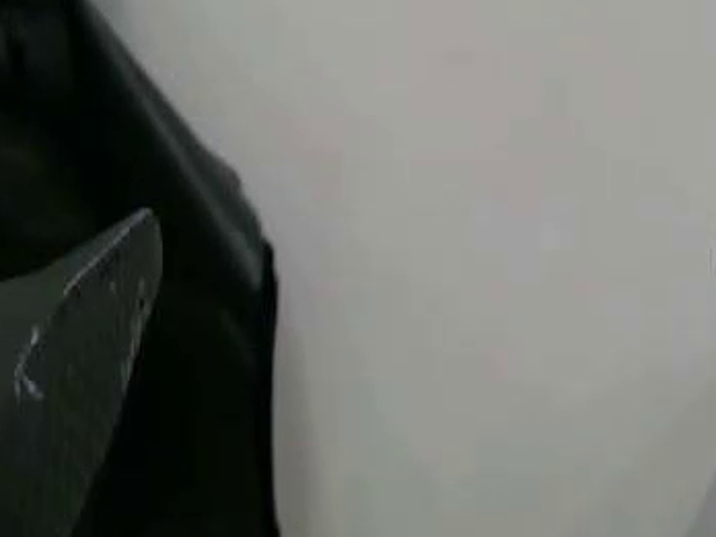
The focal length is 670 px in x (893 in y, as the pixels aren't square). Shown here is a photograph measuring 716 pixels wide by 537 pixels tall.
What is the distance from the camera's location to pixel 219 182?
1.190ft

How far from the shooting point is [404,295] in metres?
0.429

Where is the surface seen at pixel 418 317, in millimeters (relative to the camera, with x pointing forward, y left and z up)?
(433, -39, -24)

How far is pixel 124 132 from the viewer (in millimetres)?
359

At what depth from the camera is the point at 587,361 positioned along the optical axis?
1.456 ft

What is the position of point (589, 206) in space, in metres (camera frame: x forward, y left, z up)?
(0.417, -0.146, 0.029)

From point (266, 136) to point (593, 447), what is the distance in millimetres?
273

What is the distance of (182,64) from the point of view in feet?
1.273

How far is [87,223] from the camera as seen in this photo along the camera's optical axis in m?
0.384

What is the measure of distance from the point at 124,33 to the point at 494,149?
226 millimetres

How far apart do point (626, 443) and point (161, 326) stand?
1.032 ft

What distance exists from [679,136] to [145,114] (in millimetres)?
319

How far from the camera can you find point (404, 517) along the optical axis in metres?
0.470

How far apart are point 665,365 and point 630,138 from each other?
0.122m

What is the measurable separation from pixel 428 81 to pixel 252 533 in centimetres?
22.3

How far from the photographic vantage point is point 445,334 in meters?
0.436

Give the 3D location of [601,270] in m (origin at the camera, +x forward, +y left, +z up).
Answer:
(0.428, -0.158, -0.001)

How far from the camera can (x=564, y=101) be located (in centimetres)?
40.0
